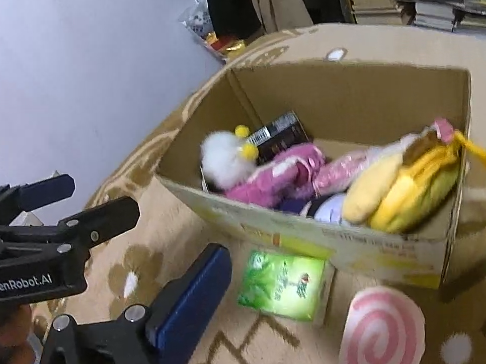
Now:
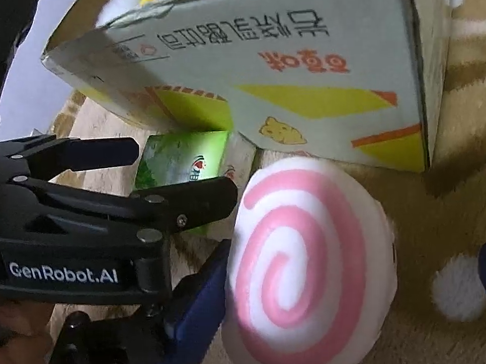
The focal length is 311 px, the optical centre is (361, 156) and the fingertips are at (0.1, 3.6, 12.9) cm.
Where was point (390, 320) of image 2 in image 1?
out of view
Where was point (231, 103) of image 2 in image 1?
[338, 252]
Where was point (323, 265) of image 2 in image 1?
[396, 338]
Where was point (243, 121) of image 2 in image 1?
[338, 258]
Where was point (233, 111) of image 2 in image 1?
[335, 254]
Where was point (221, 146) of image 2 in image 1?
[320, 270]
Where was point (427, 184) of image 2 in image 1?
[440, 295]
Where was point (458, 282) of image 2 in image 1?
[455, 347]
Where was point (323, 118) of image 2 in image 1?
[392, 267]
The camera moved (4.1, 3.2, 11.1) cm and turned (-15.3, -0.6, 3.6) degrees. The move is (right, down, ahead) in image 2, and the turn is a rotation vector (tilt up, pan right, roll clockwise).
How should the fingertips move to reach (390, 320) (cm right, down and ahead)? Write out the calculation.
Same point in image 1: out of view, so can't triangulate
Estimated depth ≈ 11.9 cm
Right of the camera ≈ 1.2 cm
Down from the camera ≈ 6.9 cm
Offset = (right, down, depth) − fingertips = (1.2, 6.9, 11.9) − (0.1, 3.6, 12.9) = (1.1, 3.3, -1.0) cm
Would closing now pinch that exact spot? no
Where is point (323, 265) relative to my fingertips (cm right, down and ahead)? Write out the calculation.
Same point in image 1: (396, 338)
Lens distortion: too large to triangulate
Estimated depth ≈ 8.8 cm
Right of the camera = (x − centre x) × depth ÷ focal length = (323 − 361) × 8.8 ÷ 311 = -1.1 cm
Down from the camera = (y − centre y) × depth ÷ focal length = (265 − 156) × 8.8 ÷ 311 = 3.1 cm
Offset = (right, down, depth) − fingertips = (-1.1, 3.1, 8.8) − (0.1, 3.6, 12.9) = (-1.2, -0.5, -4.1) cm
Would closing now pinch that exact spot? maybe
